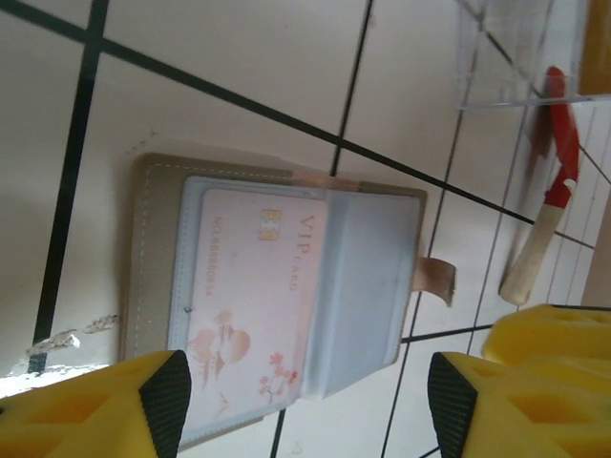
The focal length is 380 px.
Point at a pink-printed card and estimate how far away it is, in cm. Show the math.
Pixel: (260, 245)
Opposite edges: (240, 415), (266, 195)
Size in pixels = √((266 - 240)² + (415 - 195)²) = 222 px
Real size ≈ 8.6 cm
Depth = focal length × real size / size in pixels = 380 × 8.6 / 222 = 14.7 cm
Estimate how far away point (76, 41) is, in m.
0.097
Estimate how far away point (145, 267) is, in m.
0.112
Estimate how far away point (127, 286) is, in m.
0.114
